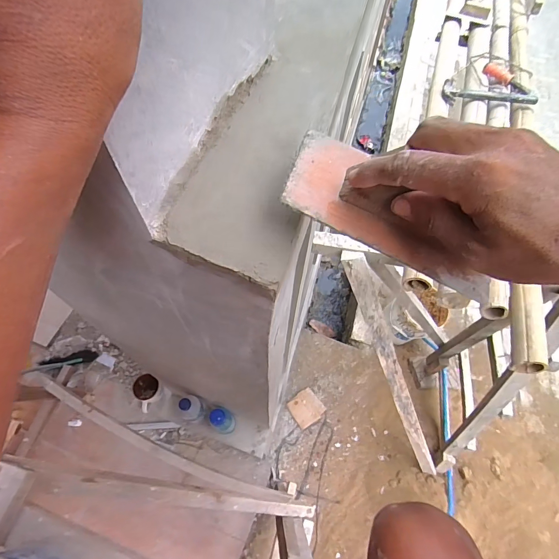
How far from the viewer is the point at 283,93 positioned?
0.35 m

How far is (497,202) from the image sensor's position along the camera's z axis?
0.18m

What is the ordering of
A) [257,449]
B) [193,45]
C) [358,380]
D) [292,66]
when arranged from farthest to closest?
[358,380] > [257,449] > [292,66] > [193,45]

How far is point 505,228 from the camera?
0.18 metres

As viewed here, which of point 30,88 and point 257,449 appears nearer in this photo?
point 30,88

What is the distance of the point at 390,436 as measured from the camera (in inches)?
69.71

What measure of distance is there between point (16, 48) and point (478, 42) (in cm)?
151.9

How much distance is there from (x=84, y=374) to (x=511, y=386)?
6.022 feet

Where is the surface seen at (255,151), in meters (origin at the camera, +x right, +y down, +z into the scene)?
(-0.021, -0.111, 0.307)

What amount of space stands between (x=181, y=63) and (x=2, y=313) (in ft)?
0.61

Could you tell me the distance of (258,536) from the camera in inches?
63.47

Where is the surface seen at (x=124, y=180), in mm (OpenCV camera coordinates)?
(-92, -59, 210)

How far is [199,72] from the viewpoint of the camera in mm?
249

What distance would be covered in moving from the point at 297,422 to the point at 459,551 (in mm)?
1610

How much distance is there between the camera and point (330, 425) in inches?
71.42

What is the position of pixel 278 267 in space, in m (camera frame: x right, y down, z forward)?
(-0.001, -0.009, 0.261)

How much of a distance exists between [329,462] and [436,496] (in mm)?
478

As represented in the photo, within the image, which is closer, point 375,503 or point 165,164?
point 165,164

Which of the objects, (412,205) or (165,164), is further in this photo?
(165,164)

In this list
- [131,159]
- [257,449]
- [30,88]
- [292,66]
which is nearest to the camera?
[30,88]

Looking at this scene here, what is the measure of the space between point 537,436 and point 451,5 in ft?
6.62

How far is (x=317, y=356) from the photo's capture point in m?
1.98

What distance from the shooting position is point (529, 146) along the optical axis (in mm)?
182
